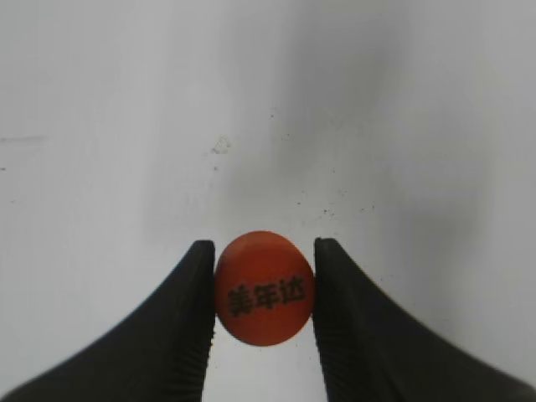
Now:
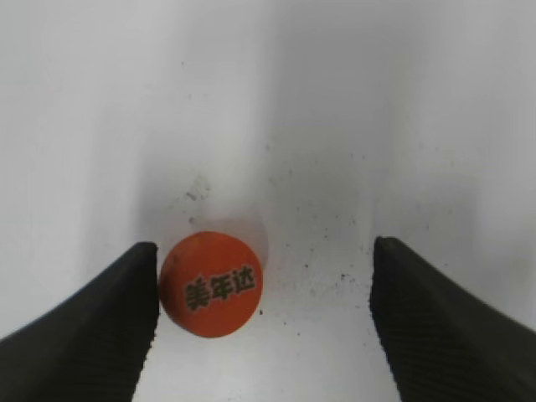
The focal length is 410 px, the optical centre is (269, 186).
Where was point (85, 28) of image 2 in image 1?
[142, 27]
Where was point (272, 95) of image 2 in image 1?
[276, 78]
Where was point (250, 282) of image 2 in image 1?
moved
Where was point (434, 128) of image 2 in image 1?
[391, 104]
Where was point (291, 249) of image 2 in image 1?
[287, 191]
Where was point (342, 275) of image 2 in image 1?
[325, 210]
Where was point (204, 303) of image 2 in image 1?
moved
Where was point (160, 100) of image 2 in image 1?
[195, 81]
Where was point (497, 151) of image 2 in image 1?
[435, 121]
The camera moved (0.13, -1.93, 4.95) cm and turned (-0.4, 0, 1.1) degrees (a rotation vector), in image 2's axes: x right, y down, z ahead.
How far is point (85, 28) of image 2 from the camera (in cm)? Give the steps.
Match in image 1: (142, 27)
Lens distortion: small
With the camera's turn undone = (142, 27) rotated by (0.4, 0, -1.1) degrees = (139, 26)
Parallax in x = 139 - 85 = 54 px
Pixels from centre = 139 - 269 = -130 px
Depth = (focal length · move right - pixels from centre · move ahead) / parallax = (410 · 0.13 - (-130) · 4.95) / 54 = (53.3 - (-643.5)) / 54 = 696.8 / 54 = 12.9 cm
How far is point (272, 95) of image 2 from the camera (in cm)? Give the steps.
Match in image 1: (276, 78)
Lens distortion: small
With the camera's turn undone = (276, 78) rotated by (0.4, 0, -1.1) degrees = (274, 75)
Parallax in y = 75 - 95 = -20 px
Pixels from centre = 75 - 186 = -111 px
Depth = (focal length · move down - pixels from centre · move ahead) / parallax = (410 · (-1.93) - (-111) · 4.95) / (-20) = (-791.3 - (-549.45)) / (-20) = -241.85 / (-20) = 12.1 cm
